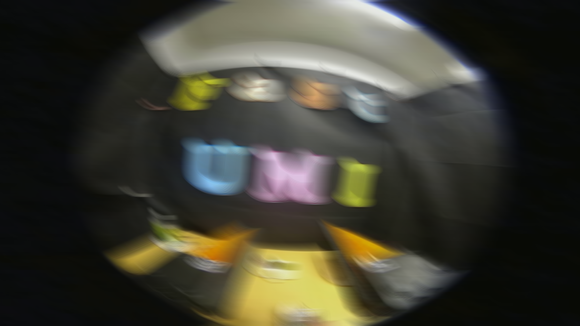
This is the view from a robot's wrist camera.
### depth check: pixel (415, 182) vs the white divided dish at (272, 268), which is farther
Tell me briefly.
Pixel (415, 182) lies farther out.

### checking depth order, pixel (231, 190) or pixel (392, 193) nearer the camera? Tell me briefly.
Pixel (231, 190) is closer.

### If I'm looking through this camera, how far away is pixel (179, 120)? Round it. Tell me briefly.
73 centimetres, roughly.

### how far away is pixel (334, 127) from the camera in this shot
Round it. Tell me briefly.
Its depth is about 86 centimetres.

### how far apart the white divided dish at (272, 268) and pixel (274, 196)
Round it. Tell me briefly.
About 43 centimetres, straight-line.

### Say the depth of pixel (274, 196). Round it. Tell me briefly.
The camera is 79 centimetres from pixel (274, 196).

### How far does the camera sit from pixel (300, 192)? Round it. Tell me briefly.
Approximately 81 centimetres.

